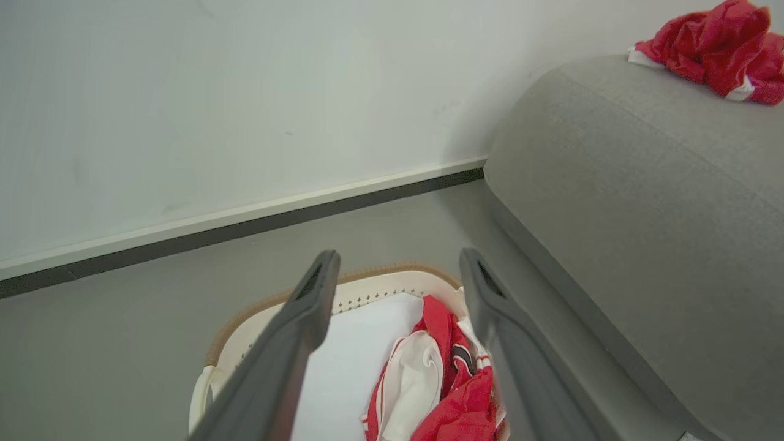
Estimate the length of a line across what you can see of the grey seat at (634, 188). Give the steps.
Physical size ≈ 47.0 cm
Edges: (634, 65), (634, 380)
Size in pixels = 380 - 65 = 315 px
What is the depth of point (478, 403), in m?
0.29
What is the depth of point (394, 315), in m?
0.42
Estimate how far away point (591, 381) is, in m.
0.46
